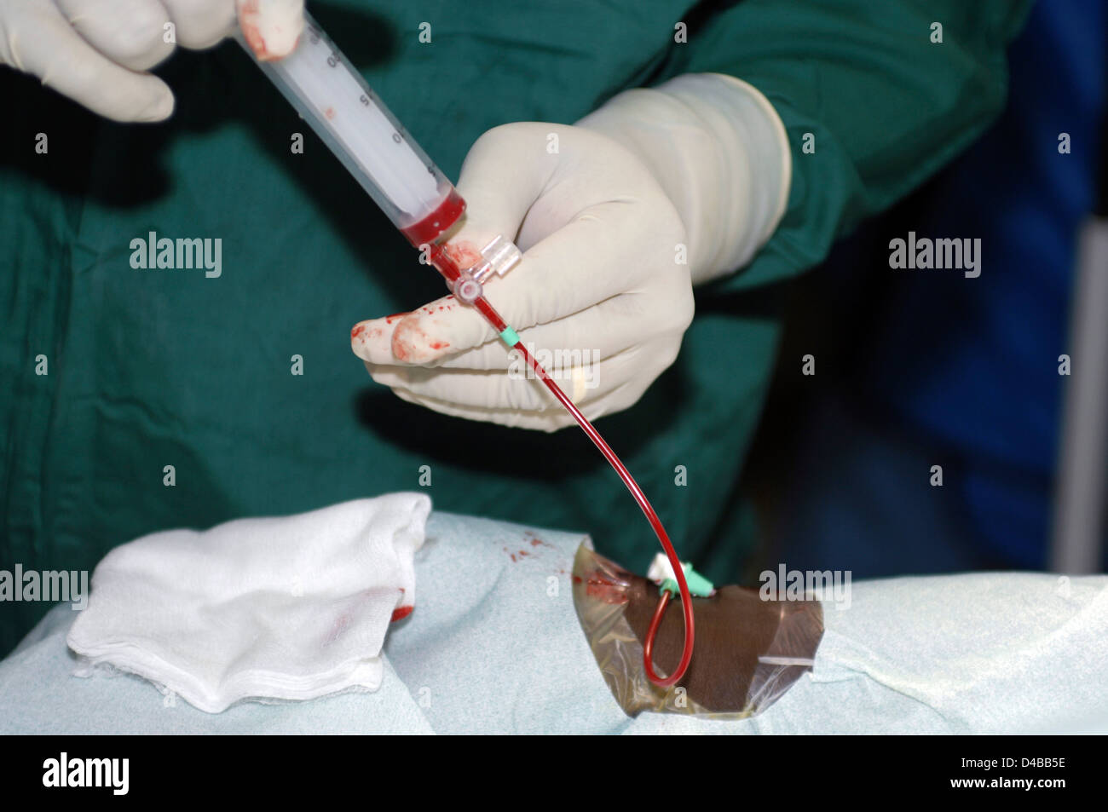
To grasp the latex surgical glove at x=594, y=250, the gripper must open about 10 cm.
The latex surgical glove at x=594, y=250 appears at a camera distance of 43 cm.
